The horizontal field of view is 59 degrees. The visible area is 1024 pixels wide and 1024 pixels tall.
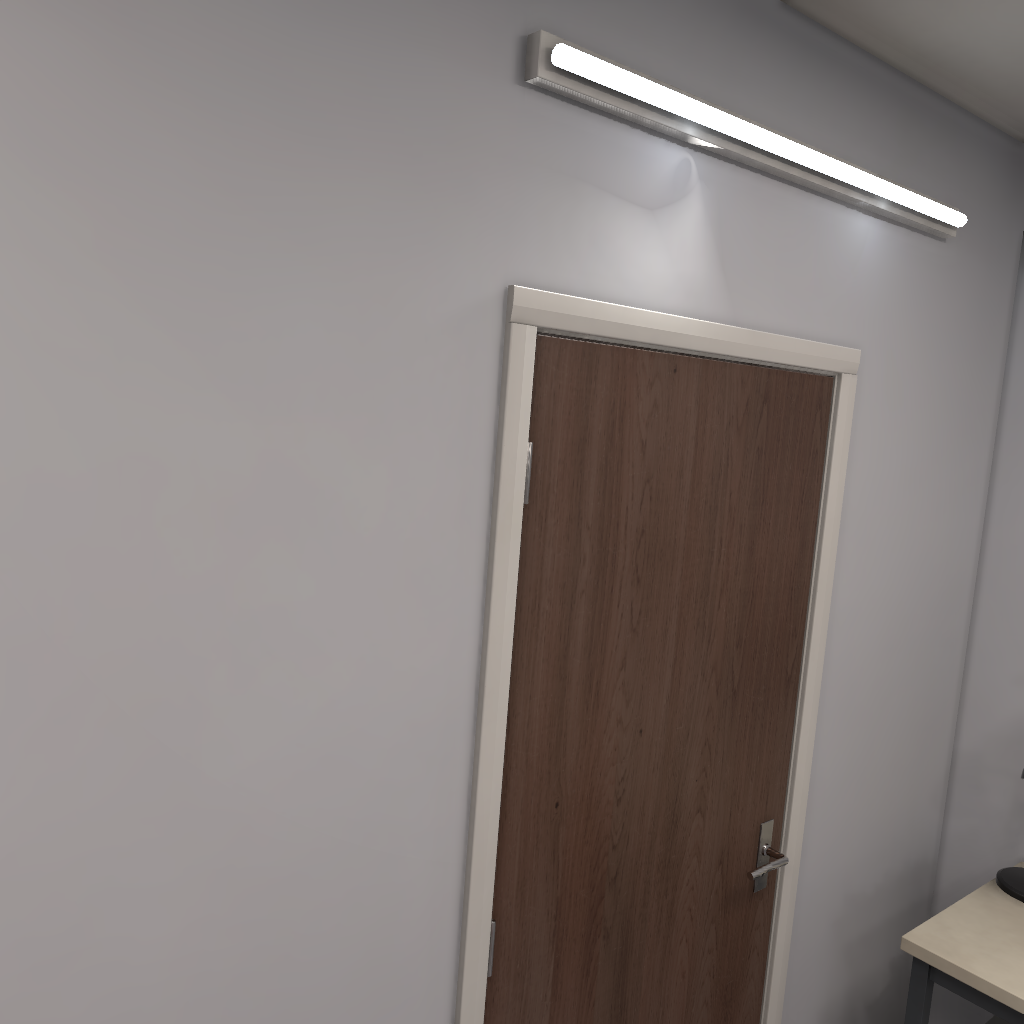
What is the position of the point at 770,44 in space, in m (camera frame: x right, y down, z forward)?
(0.438, -0.792, 1.526)

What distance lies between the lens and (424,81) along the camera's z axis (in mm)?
1122

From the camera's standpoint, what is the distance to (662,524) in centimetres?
152.3

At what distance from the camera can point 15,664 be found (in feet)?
3.015

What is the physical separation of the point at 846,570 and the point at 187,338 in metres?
1.448

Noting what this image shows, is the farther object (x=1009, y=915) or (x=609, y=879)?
(x=1009, y=915)

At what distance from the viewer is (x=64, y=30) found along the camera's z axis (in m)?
0.870

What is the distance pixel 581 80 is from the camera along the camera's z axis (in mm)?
1241

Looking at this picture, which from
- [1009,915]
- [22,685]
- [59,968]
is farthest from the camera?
[1009,915]

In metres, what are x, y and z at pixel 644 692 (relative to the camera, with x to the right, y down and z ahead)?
(0.228, 0.311, 1.553)

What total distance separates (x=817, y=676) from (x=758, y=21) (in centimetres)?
123.7

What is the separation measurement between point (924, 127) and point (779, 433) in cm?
75.7

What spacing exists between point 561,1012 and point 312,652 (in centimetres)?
85.1

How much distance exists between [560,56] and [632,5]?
0.736ft

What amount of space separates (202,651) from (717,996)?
1376 millimetres

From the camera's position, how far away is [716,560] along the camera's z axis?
1.630 meters

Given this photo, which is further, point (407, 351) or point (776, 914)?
point (776, 914)

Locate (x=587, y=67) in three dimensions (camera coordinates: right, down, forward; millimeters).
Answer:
(101, -597, 1210)

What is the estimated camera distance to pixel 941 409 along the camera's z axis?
2.080 meters

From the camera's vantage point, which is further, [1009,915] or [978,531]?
[978,531]

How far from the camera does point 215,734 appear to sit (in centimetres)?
106.6

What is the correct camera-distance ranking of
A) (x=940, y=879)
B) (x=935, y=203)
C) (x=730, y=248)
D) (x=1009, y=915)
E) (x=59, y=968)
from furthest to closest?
(x=940, y=879) → (x=1009, y=915) → (x=935, y=203) → (x=730, y=248) → (x=59, y=968)

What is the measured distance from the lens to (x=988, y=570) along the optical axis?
229.5cm
